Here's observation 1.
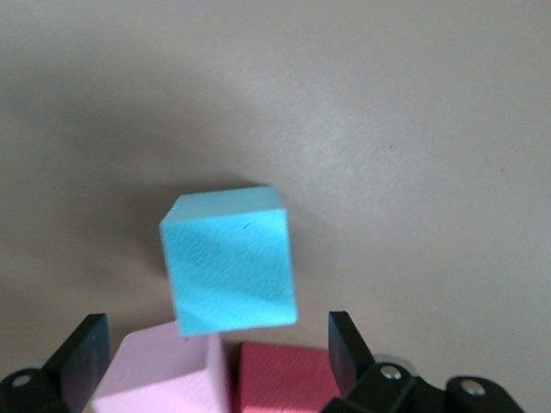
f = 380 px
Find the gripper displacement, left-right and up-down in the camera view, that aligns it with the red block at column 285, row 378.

right: 0.036 m and down: 0.063 m

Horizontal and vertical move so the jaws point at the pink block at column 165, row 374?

left: 0.028 m and down: 0.040 m

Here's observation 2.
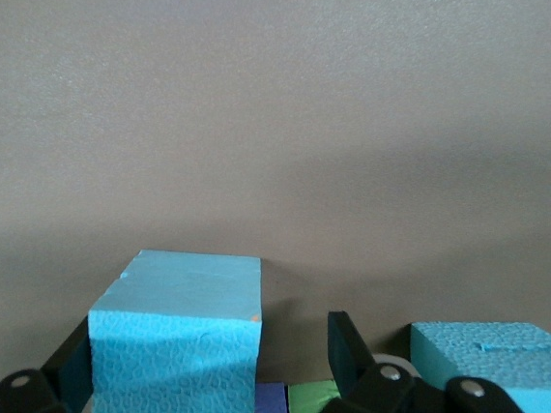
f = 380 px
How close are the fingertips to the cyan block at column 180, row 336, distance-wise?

approximately 0.043 m

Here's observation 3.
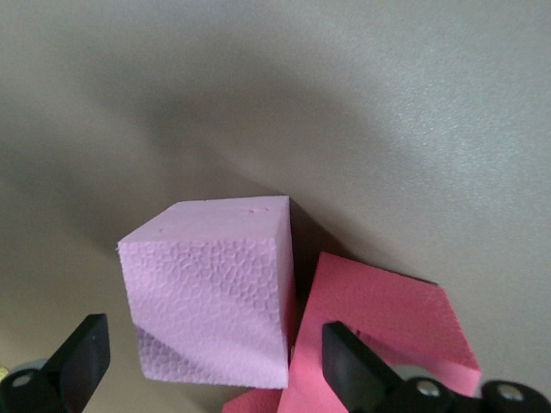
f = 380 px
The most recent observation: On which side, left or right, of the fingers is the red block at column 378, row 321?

right

